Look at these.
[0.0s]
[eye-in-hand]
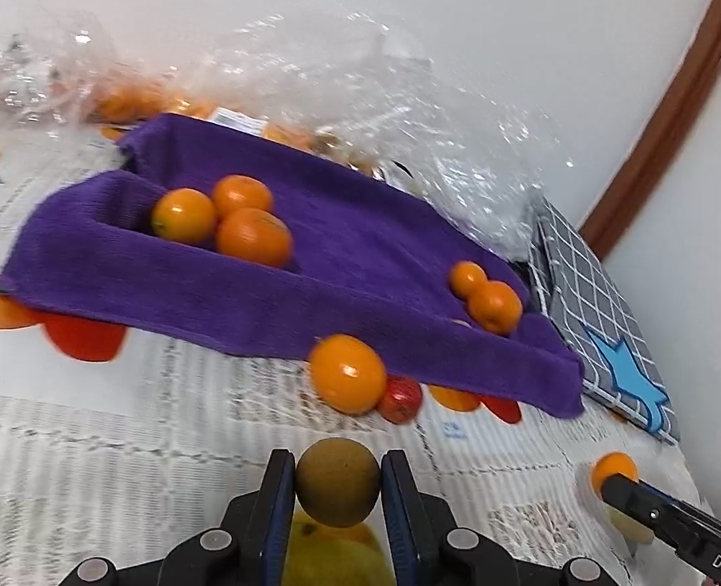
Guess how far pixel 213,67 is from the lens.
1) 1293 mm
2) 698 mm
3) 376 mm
3)
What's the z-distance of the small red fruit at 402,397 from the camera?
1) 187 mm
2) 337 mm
1)
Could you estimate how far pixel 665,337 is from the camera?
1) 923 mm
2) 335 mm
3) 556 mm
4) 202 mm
3)
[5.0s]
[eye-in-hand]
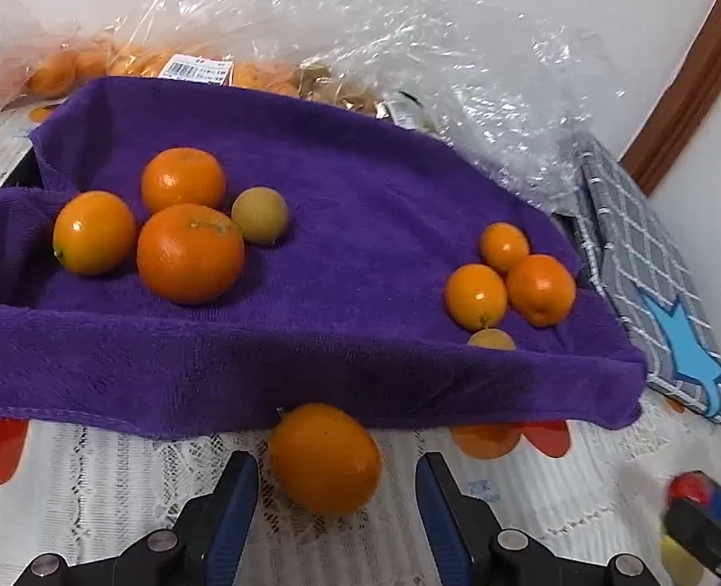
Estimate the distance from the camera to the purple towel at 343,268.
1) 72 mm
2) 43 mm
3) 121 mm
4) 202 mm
4)
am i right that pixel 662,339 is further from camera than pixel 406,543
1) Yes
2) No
1)
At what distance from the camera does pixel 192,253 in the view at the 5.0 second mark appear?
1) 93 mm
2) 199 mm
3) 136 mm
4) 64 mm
3)
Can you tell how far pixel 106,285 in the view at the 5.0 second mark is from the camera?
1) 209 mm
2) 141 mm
2)
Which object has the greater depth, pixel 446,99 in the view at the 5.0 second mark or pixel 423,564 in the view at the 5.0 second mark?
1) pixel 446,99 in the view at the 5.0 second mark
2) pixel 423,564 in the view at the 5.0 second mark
1)
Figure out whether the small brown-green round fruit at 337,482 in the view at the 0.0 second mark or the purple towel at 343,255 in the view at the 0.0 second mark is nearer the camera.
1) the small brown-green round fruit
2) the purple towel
1)
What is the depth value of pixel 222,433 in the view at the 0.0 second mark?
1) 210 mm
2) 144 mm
2)
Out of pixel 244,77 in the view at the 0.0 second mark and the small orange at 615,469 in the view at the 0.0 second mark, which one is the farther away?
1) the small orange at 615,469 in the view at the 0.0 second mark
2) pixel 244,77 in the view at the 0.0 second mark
2)
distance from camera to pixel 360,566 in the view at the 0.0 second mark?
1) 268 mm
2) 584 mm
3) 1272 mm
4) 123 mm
4)
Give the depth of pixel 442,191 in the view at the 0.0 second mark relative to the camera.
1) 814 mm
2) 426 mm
2)
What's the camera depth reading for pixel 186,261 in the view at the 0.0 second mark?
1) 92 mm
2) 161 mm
2)
